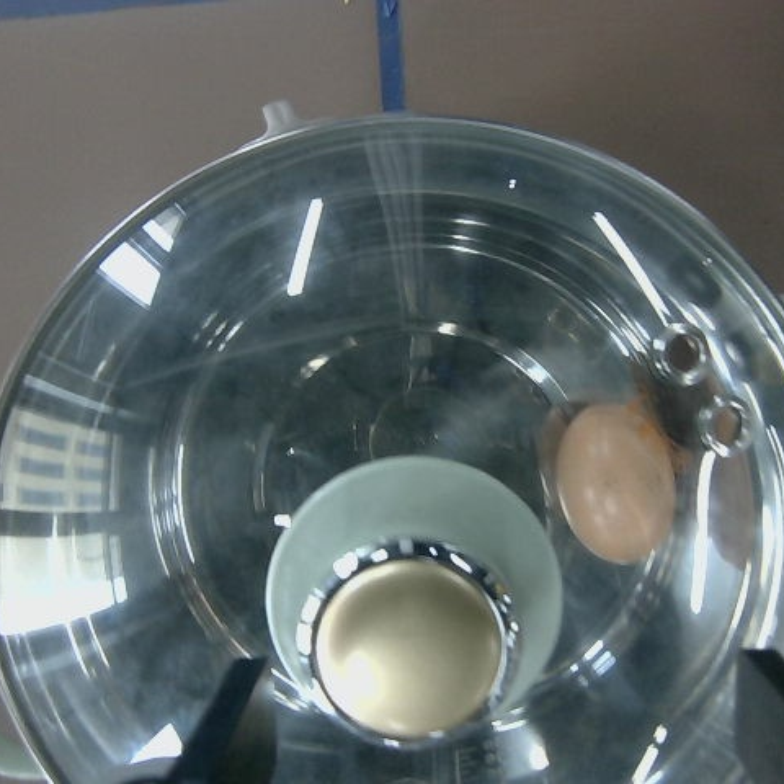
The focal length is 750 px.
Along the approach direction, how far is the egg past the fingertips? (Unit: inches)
4.2
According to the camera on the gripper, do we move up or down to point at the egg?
up
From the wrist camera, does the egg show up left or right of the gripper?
right
